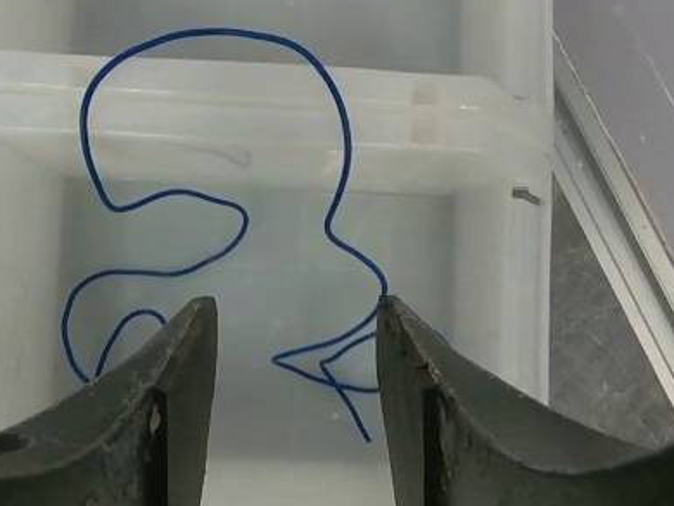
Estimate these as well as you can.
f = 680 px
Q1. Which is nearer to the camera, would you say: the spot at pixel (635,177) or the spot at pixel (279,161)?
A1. The spot at pixel (279,161)

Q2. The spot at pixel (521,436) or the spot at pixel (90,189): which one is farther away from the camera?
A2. The spot at pixel (90,189)

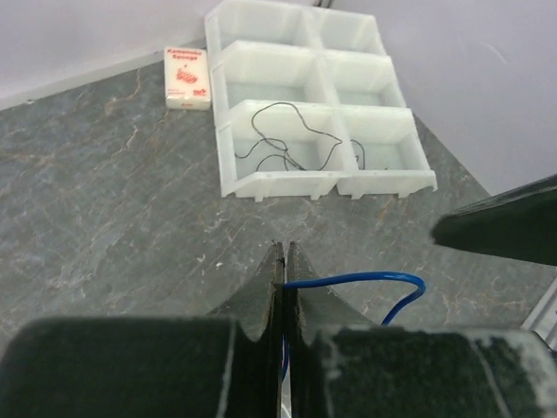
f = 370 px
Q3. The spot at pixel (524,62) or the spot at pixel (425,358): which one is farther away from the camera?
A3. The spot at pixel (524,62)

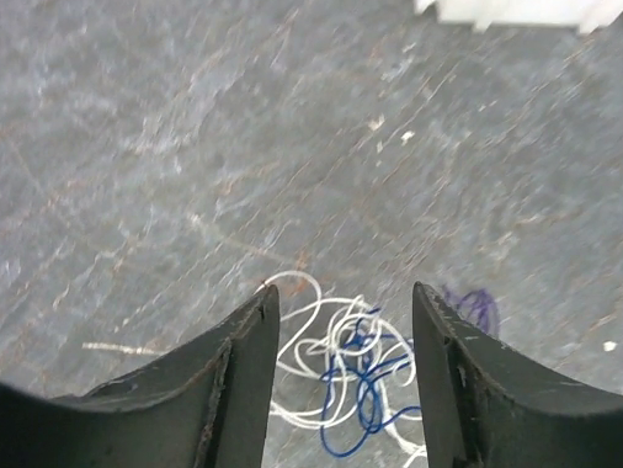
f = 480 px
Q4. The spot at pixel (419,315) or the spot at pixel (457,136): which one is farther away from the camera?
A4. The spot at pixel (457,136)

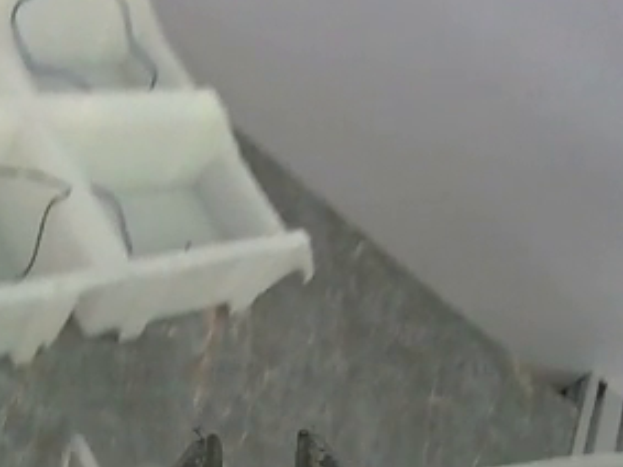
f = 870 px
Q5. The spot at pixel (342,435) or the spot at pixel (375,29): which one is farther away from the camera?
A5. The spot at pixel (375,29)

